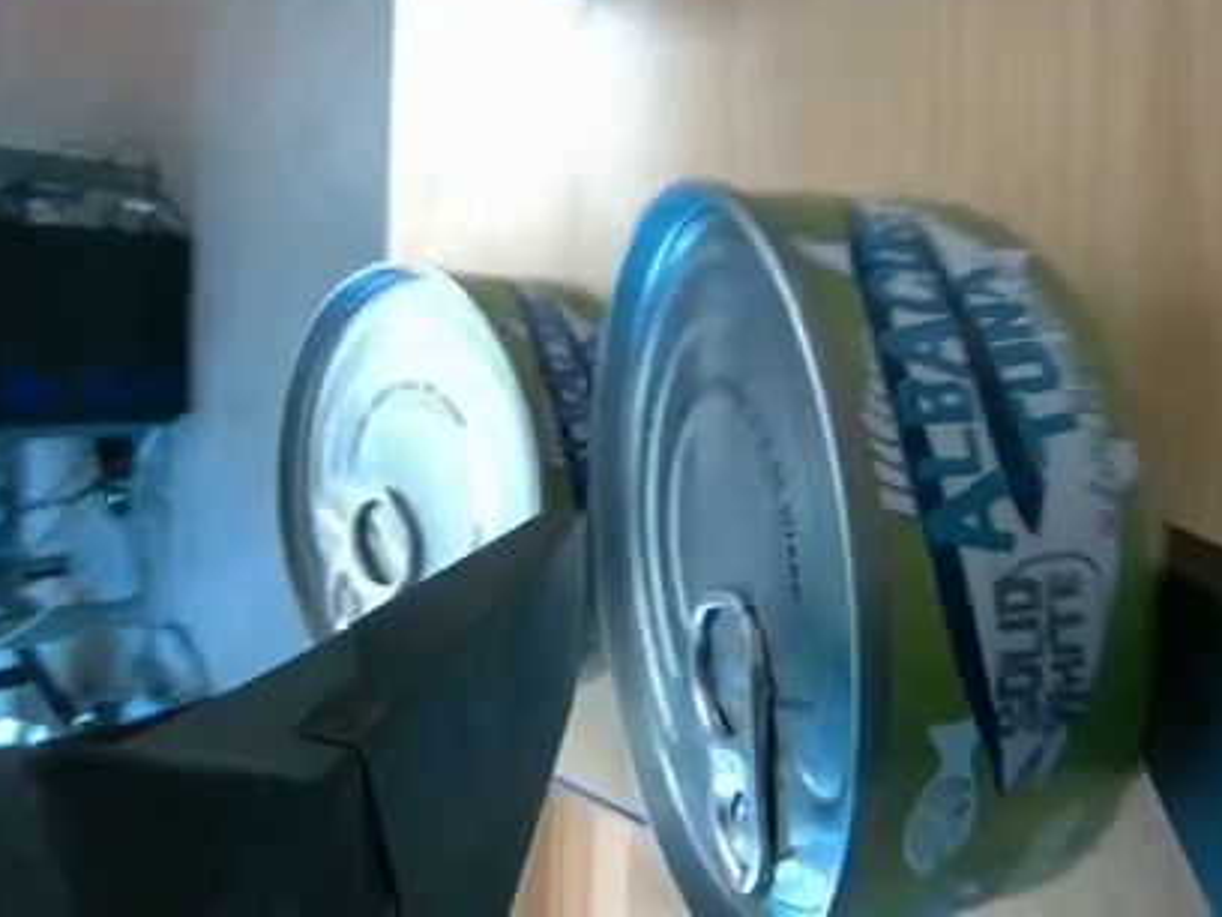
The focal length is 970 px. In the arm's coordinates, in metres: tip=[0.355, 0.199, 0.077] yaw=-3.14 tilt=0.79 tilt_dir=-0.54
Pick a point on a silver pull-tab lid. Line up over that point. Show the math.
Silver pull-tab lid: pixel (693, 558)
Going straight down, the gripper lands at: (850, 556)
Gap right in the picture: about -0.012 m
Gap up in the picture: about 0.000 m
Picture right, in the arm's axes = (cos(yaw), sin(yaw)) = (cos(-3.14), sin(-3.14)) = (-1.000, -0.002)
Picture up, in the arm's axes = (-sin(yaw), cos(yaw)) = (0.002, -1.000)
Move = gap right * picture right + gap up * picture up = -0.012 * (-1.000, -0.002) + 0.000 * (0.002, -1.000) = (0.012, 0.000) m
Target = tip + move = (0.355, 0.199) + (0.012, 0.000) = (0.367, 0.199) m
Distance to move = sqrt(0.012^2 + 0.000^2) = 0.012 m
Already lined up (within 0.02 m)? 0.012 < 0.02, so yes
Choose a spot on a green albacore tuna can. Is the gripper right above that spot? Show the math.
Green albacore tuna can: pixel (962, 439)
Going straight down, the gripper lands at: (850, 556)
Gap right in the picture: about 0.024 m
Gap up in the picture: about 0.014 m
Picture right, in the arm's axes = (cos(yaw), sin(yaw)) = (cos(-3.14), sin(-3.14)) = (-1.000, -0.002)
Picture up, in the arm's axes = (-sin(yaw), cos(yaw)) = (0.002, -1.000)
Move = gap right * picture right + gap up * picture up = 0.024 * (-1.000, -0.002) + 0.014 * (0.002, -1.000) = (-0.024, -0.014) m
Target = tip + move = (0.355, 0.199) + (-0.024, -0.014) = (0.331, 0.185) m
Distance to move = sqrt((-0.024)^2 + (-0.014)^2) = 0.028 m
Lined up (within 0.02 m)? 0.028 >= 0.02, so no
